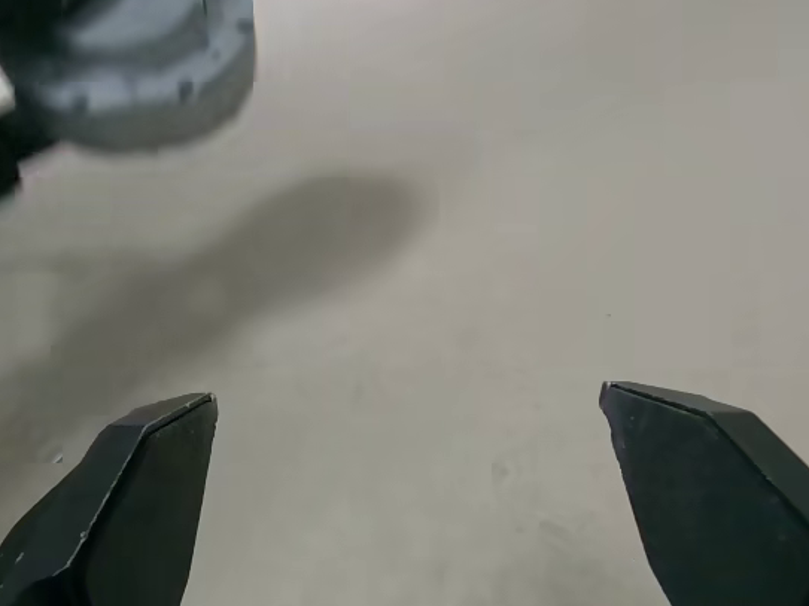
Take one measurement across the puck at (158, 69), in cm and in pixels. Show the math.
Physical span ≈ 8.0 cm
Opposite edges: (5, 69), (254, 69)
Apparent span = 254 - 5 = 249 px
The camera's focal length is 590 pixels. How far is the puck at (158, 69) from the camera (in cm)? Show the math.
Depth = focal length · physical span / apparent span = 590 · 8.0 / 249 = 19.0 cm
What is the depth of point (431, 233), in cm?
27.0
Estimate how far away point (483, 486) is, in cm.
18.1
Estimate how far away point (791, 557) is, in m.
0.062
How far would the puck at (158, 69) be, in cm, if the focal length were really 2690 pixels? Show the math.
Depth = focal length · physical span / apparent span = 2690 · 8.0 / 249 = 86.4 cm
